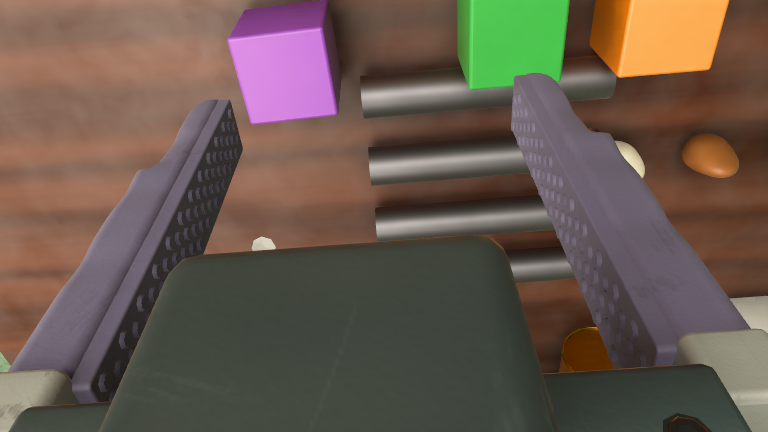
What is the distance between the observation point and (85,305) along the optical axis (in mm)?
94

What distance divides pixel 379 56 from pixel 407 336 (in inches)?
12.63

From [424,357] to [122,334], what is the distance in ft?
0.227

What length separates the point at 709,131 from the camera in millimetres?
381

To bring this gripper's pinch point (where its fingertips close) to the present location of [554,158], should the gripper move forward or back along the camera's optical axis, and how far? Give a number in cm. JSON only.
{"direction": "back", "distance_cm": 4.2}

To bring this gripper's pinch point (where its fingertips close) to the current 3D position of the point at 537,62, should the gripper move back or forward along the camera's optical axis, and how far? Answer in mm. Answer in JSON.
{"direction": "forward", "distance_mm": 131}

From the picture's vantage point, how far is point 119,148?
1.240 ft

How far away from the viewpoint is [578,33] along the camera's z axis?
339 millimetres

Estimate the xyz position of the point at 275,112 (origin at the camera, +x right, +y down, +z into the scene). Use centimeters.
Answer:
(-6.0, -5.7, 31.0)

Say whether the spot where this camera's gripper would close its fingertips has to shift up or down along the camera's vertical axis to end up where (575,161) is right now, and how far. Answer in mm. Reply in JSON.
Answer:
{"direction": "down", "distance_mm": 19}

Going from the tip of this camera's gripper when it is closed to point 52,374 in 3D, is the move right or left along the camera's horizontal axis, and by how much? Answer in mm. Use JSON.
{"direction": "left", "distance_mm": 44}

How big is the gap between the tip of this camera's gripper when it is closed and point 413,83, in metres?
0.175

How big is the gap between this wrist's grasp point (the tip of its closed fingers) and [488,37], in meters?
0.148

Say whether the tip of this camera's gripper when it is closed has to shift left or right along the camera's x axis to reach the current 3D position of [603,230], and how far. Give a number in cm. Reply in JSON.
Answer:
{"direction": "right", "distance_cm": 4.2}

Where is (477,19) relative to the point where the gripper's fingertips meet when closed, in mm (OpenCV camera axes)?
(50, -68, 117)

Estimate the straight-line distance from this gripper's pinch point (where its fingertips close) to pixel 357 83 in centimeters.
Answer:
19.6

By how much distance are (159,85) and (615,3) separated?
0.888 feet

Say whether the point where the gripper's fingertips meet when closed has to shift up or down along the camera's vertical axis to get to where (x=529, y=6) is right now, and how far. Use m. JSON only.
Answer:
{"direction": "up", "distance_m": 0.074}

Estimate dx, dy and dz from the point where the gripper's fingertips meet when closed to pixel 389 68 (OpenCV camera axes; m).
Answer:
(0.006, -0.061, 0.183)

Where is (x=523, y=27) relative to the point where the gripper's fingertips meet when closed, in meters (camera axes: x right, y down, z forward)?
(0.074, -0.065, 0.120)
